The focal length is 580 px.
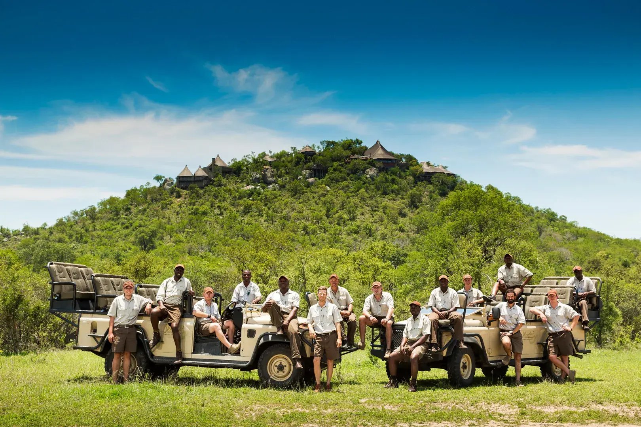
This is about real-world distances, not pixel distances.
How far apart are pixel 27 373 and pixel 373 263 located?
147 feet

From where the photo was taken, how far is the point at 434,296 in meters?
12.5

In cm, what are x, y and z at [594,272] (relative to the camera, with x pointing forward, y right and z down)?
(7138, 3345, 723)

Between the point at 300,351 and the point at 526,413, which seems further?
the point at 300,351

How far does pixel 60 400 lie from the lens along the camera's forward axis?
9.45m

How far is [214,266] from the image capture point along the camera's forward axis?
58750mm

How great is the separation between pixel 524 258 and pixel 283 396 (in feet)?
90.5

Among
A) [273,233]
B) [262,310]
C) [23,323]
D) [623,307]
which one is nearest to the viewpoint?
[262,310]

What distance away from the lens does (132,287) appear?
11484mm

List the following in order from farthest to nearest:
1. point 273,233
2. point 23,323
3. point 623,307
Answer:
1. point 273,233
2. point 623,307
3. point 23,323

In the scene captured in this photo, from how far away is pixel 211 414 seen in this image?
877cm

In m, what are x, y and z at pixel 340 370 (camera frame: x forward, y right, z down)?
(14.17, 0.49, 3.82)

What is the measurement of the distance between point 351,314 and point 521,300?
397cm

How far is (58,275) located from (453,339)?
8119mm

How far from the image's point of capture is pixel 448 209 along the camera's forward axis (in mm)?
43969

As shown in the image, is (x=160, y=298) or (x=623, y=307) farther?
(x=623, y=307)

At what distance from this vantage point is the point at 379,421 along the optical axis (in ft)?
28.0

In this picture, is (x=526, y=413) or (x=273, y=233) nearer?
(x=526, y=413)

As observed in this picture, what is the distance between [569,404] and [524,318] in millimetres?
2817

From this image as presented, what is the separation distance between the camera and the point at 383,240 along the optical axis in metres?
73.2

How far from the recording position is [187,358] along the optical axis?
38.1 ft

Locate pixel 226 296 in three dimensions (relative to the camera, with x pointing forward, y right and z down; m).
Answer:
(45.81, -7.37, 6.54)

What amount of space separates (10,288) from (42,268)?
58.5 meters
